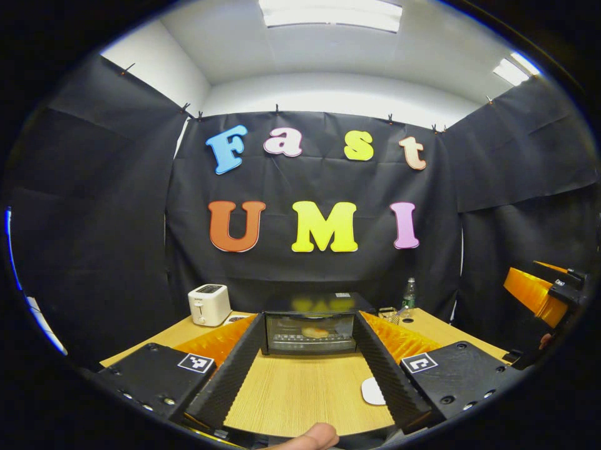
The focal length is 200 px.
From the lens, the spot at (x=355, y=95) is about 51.9 in away.
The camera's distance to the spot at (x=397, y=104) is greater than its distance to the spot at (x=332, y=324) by 33.4 in.
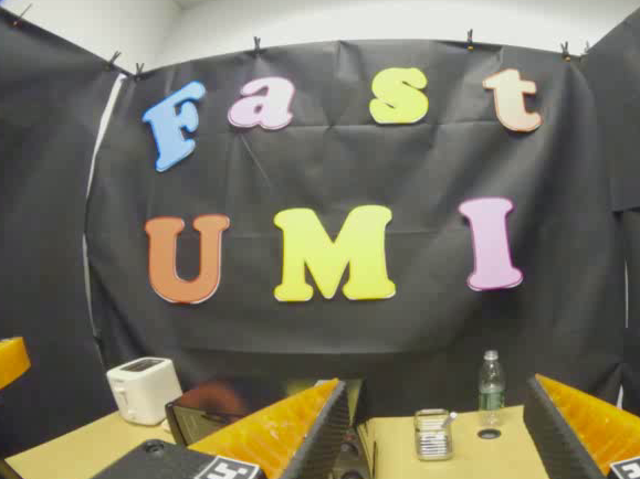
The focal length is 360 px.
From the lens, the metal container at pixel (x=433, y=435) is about 23.2 in away.
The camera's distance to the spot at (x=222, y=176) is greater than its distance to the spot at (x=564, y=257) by 11.7 in.
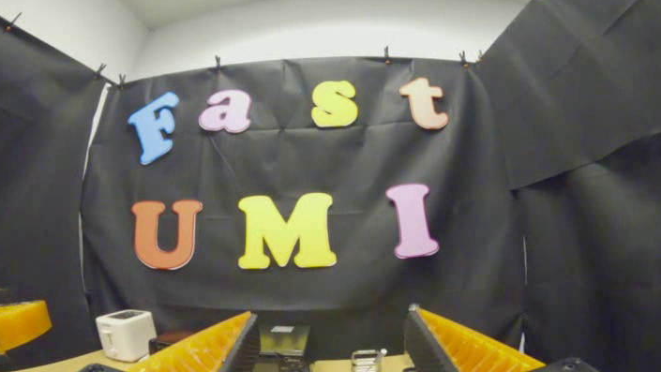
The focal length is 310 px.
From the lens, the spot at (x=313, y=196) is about 45.9 in away.
